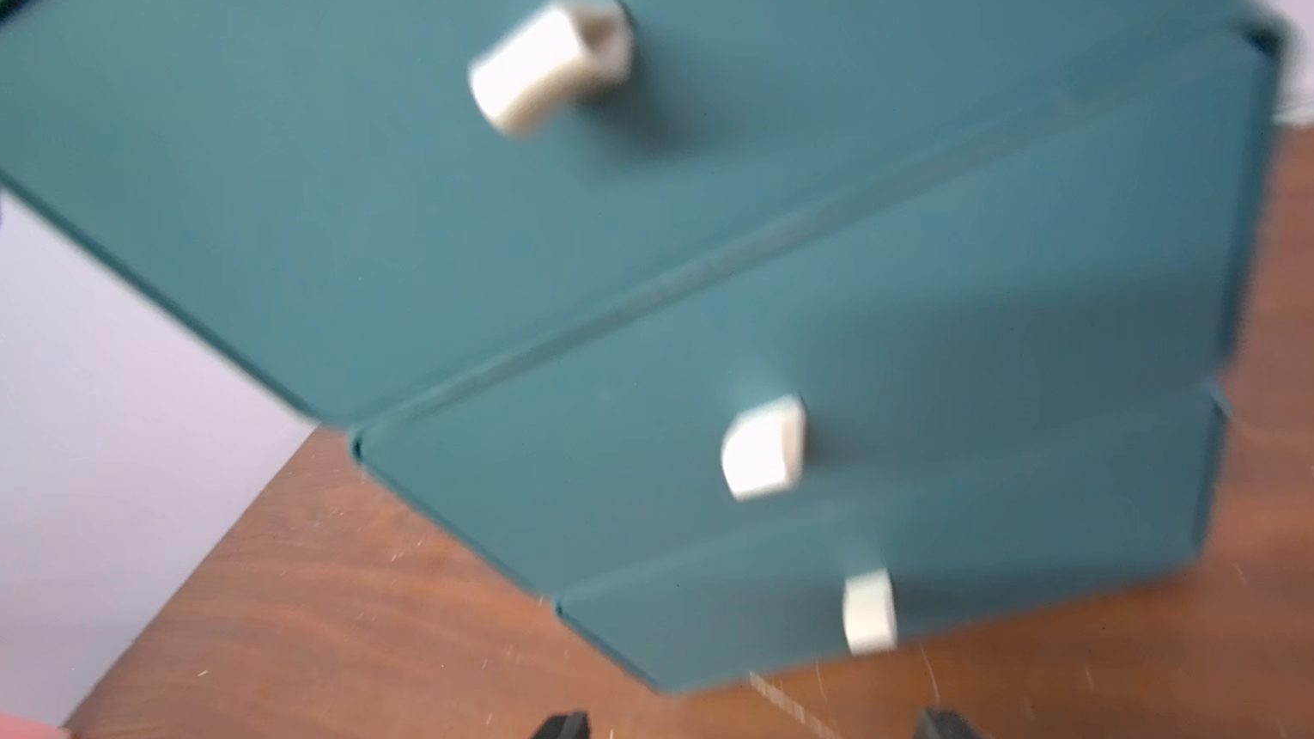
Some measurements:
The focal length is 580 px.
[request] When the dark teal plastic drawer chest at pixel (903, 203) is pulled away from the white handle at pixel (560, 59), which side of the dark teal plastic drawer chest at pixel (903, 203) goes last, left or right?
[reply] left
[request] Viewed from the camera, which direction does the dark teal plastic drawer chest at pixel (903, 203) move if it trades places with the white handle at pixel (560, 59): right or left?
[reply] left
